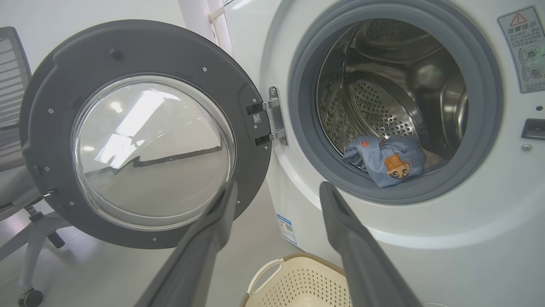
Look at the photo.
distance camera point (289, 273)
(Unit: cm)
48.7 centimeters
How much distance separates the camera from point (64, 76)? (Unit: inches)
12.2 inches
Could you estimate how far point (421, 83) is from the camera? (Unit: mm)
510 millimeters
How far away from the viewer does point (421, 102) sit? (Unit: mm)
529 millimeters
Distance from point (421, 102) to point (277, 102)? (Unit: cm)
38.4 centimeters
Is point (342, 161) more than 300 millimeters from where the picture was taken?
yep
